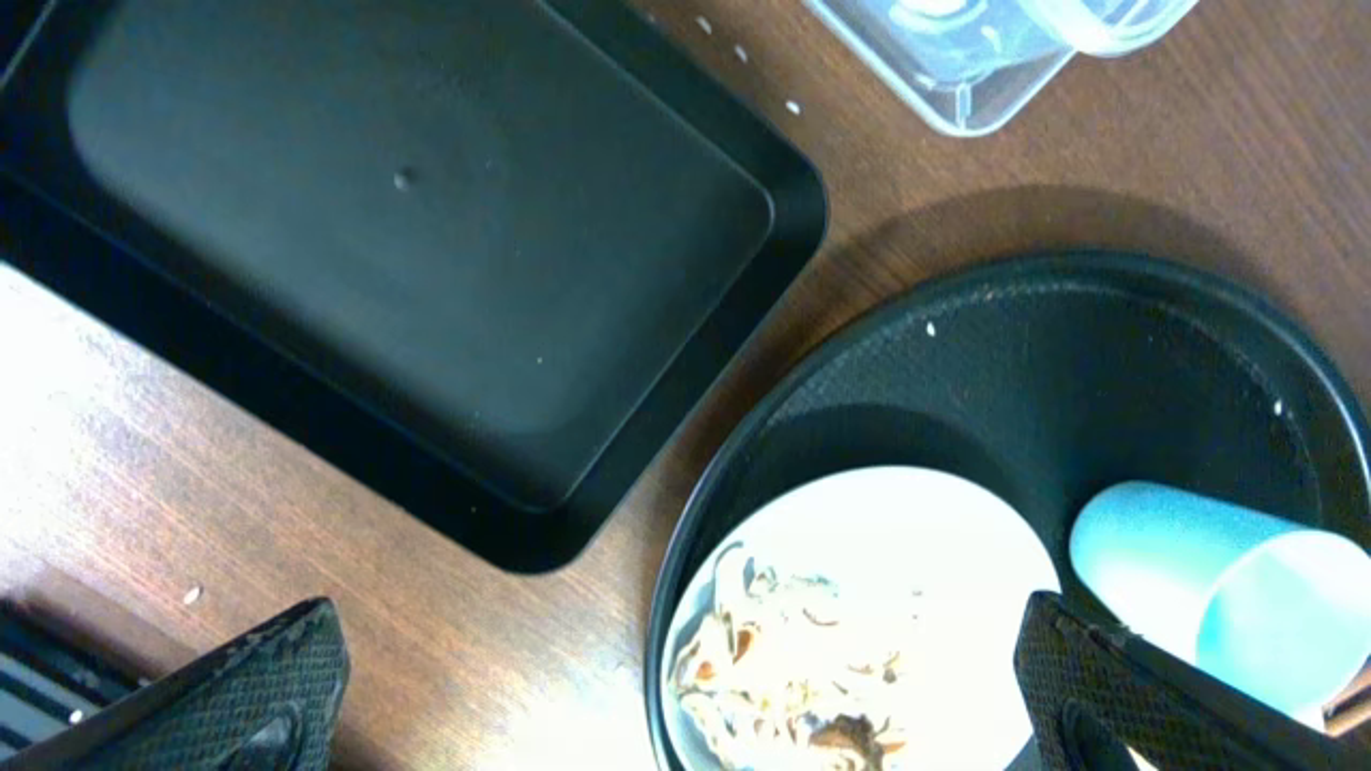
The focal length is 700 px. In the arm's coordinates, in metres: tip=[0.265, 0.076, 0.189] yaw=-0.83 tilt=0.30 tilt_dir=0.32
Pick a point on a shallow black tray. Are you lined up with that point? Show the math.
Shallow black tray: pixel (450, 225)
Spot straight below the gripper: (628, 379)
Offset right in the image ≈ -0.068 m
Offset up in the image ≈ 0.062 m
Image right, in the arm's axes = (cos(yaw), sin(yaw)) = (cos(-0.83), sin(-0.83)) = (0.675, -0.738)
Image up, in the arm's axes = (-sin(yaw), cos(yaw)) = (0.738, 0.675)
Move = offset right * image right + offset up * image up = -0.068 * (0.675, -0.738) + 0.062 * (0.738, 0.675) = (0.000, 0.092) m
Target = tip + move = (0.265, 0.076) + (0.000, 0.092) = (0.265, 0.168) m
Length of the move = sqrt(0.000^2 + 0.092^2) = 0.092 m
Lined up (within 0.02 m)? 0.092 >= 0.02, so no
